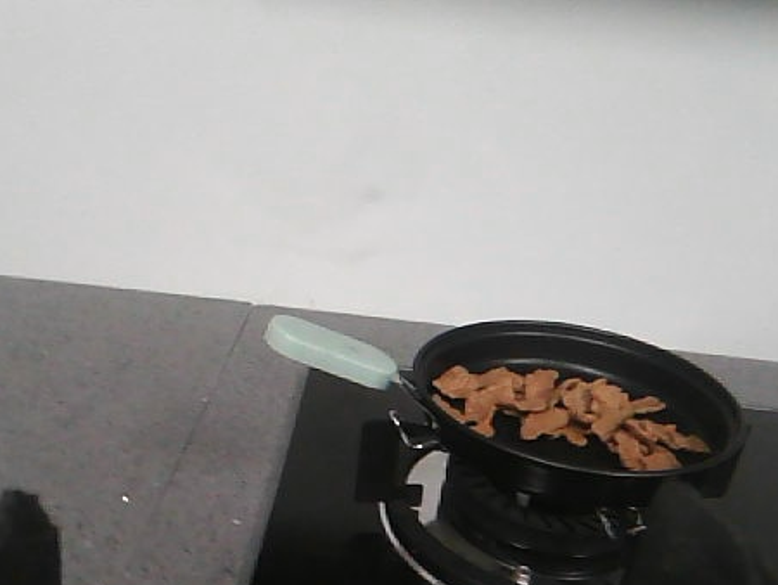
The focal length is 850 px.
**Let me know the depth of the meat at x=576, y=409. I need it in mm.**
441

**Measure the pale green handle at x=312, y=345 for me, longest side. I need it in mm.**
64

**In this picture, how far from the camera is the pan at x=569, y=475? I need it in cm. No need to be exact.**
36

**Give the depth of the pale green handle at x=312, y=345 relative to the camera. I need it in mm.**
386

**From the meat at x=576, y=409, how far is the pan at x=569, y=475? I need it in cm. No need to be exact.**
9

